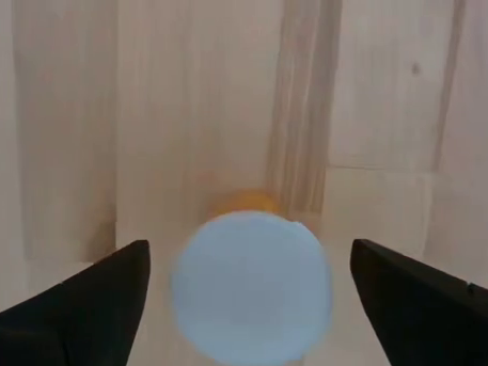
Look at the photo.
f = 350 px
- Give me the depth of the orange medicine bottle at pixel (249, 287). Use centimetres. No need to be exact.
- 9 centimetres
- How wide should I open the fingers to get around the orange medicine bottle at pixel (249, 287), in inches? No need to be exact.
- 2 inches
